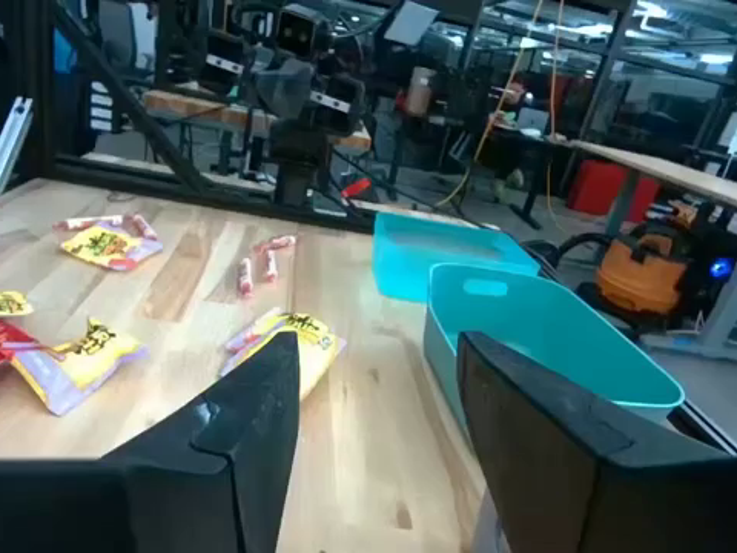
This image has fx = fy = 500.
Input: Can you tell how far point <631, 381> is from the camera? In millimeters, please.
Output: 392 millimeters
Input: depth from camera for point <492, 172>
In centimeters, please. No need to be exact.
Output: 436 centimeters
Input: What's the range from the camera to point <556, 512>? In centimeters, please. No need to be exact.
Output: 7 centimeters
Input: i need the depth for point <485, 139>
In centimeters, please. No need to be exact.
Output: 397 centimeters
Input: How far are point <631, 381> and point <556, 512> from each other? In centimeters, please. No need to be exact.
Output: 37 centimeters
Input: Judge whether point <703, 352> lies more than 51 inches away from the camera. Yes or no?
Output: yes
